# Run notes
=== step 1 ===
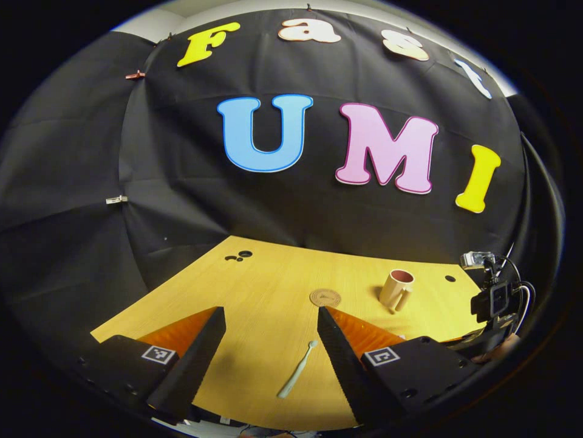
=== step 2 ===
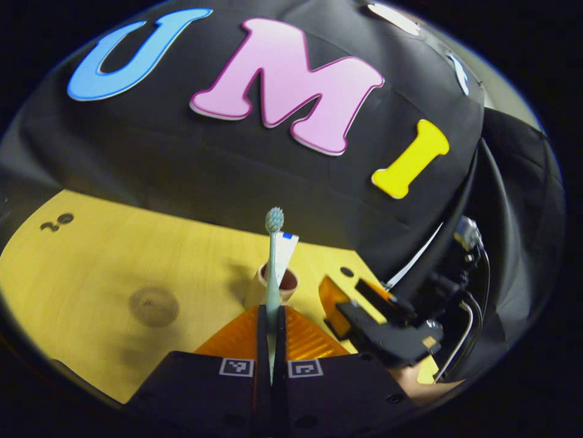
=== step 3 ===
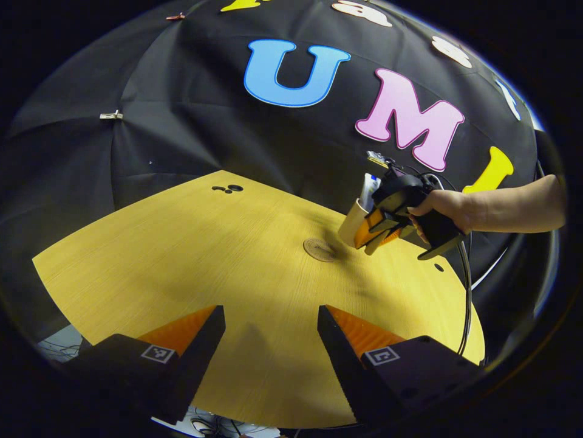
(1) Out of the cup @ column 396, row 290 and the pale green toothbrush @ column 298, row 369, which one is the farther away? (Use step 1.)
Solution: cup
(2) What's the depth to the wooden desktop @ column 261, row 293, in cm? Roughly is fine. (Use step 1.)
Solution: 50
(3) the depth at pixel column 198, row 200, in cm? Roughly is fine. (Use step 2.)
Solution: 46
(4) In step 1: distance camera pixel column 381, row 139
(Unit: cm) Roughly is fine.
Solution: 56
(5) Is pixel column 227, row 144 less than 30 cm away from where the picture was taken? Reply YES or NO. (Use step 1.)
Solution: NO
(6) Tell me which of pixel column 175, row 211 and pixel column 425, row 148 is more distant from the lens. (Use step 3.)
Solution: pixel column 425, row 148
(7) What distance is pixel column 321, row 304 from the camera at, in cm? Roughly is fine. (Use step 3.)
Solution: 32
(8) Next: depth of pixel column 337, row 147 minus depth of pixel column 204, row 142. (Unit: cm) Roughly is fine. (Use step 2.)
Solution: 8
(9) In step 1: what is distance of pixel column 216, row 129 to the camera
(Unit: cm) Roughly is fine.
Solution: 61
